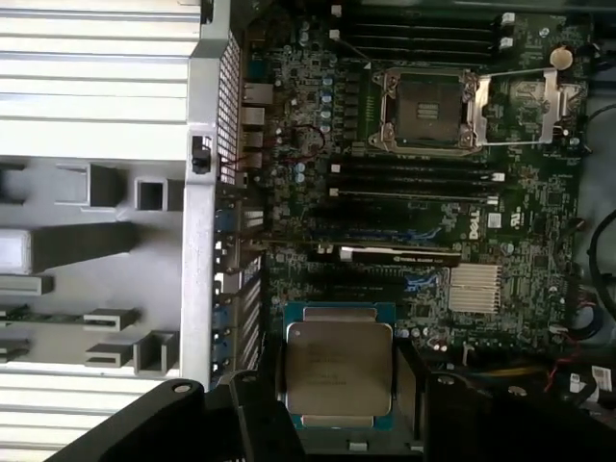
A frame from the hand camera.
Query: How far are the cpu at pixel (339, 371) and the surface at (250, 189) from each other?
Result: Around 21.2 cm.
Query: depth from camera for the cpu at pixel (339, 371)
Result: Depth: 15.4 cm.
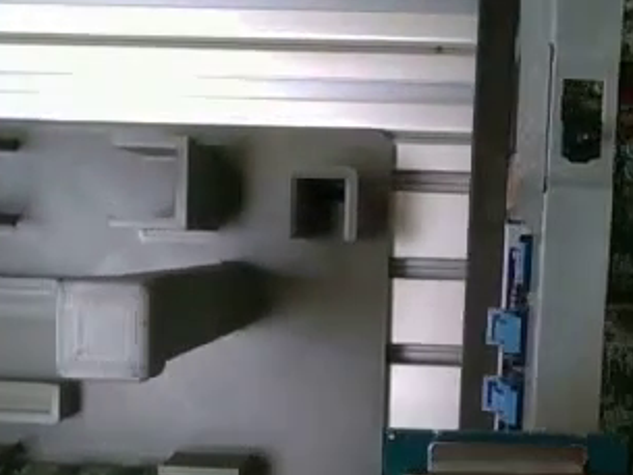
Query: How far are the surface at (15, 399) and the grey plastic fixture at pixel (146, 351) from each other?
Result: Around 17.4 cm.
Query: depth from camera for the grey plastic fixture at pixel (146, 351)
Result: Depth: 24.3 cm.
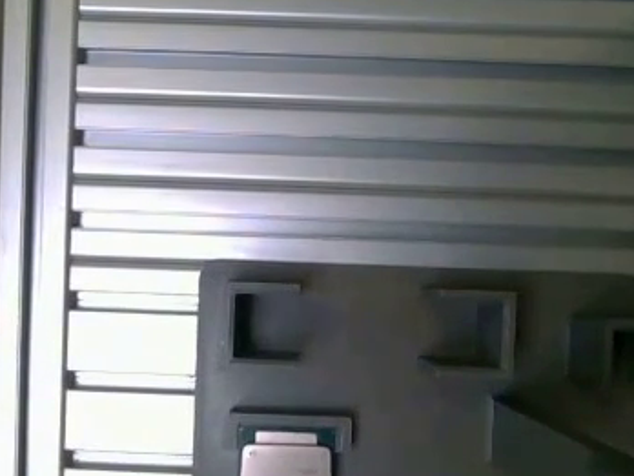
Query: How far are the grey tray at pixel (403, 407) and the surface at (478, 88) from each other?
Result: Around 15.9 cm.
Query: depth from camera for the grey tray at pixel (403, 407)
Result: Depth: 34.7 cm.
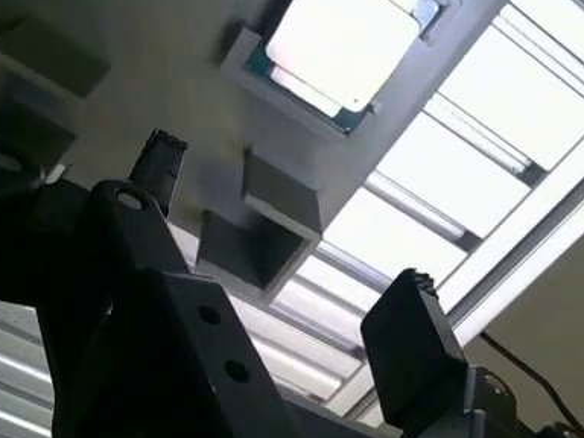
Query: How far are the surface at (415, 257) and the cpu at pixel (339, 34) from each other?
Result: Around 11.5 cm.
Query: depth from camera for the cpu at pixel (339, 34)
Result: Depth: 20.6 cm.
